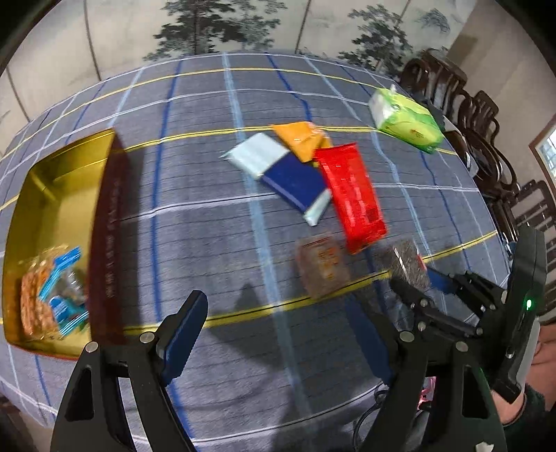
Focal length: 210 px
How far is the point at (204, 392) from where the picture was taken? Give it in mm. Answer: Depth: 133 mm.
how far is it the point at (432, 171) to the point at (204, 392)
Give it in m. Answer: Close to 0.448 m.
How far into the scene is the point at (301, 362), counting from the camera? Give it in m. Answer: Estimated at 0.159 m.
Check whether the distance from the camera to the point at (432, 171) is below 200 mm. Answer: no
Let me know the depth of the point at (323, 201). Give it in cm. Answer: Approximately 20.8 cm.
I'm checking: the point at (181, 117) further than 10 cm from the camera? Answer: yes
